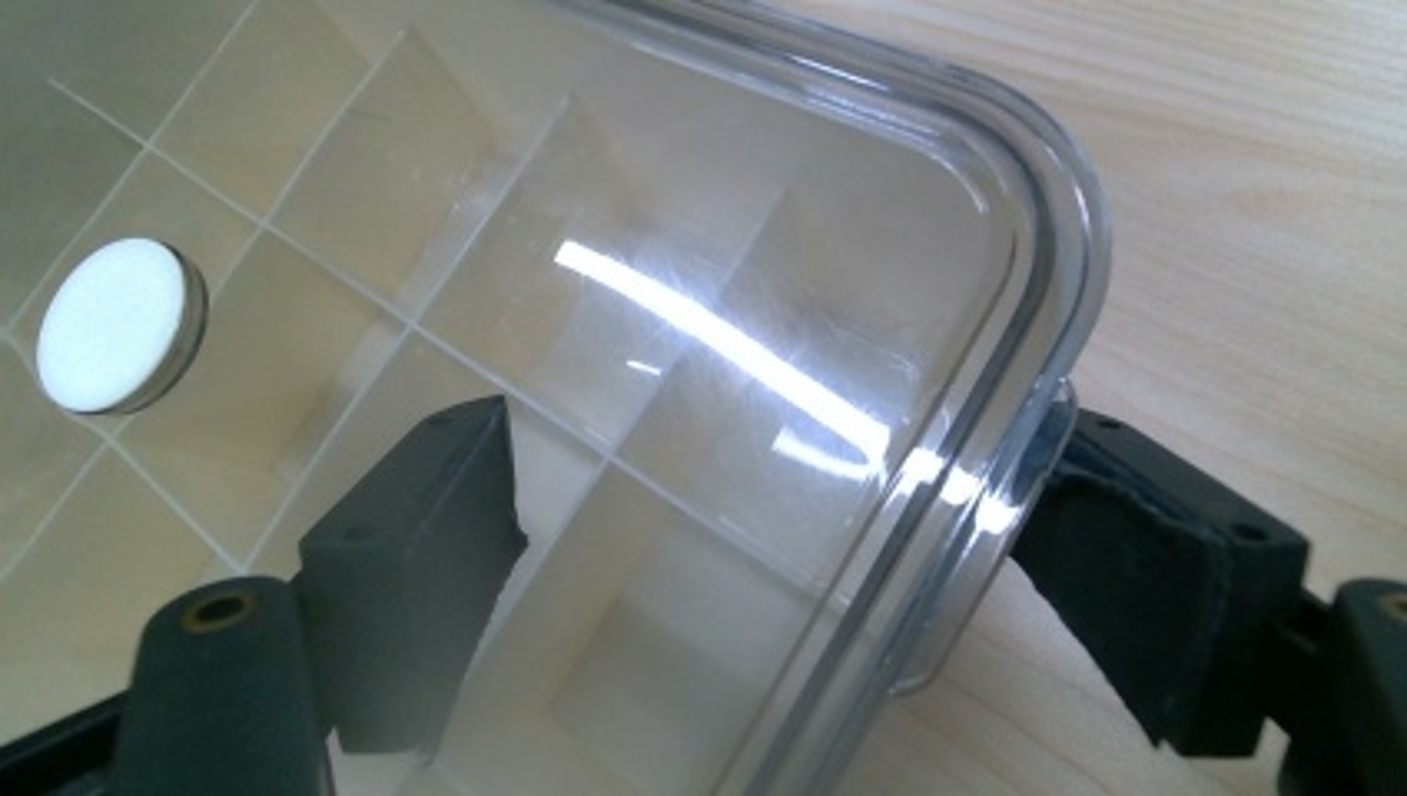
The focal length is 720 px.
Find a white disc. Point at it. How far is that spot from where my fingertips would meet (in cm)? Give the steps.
Where the fingertips would meet: at (758, 450), depth ~ 11.2 cm
White disc: at (117, 326), depth ~ 13.4 cm
Forward = object depth - fingertip depth = 13.4 - 11.2 = 2.2 cm
Right of the fingertips ~ -11.8 cm
Down from the fingertips ~ -2.1 cm
Distance = sqrt(forward**2 + right**2 + down**2) = sqrt(2.2**2 + (-11.8)**2 + (-2.1)**2) = 12.2 cm
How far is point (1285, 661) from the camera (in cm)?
6.5
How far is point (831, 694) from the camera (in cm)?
8.8
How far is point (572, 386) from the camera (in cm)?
19.3
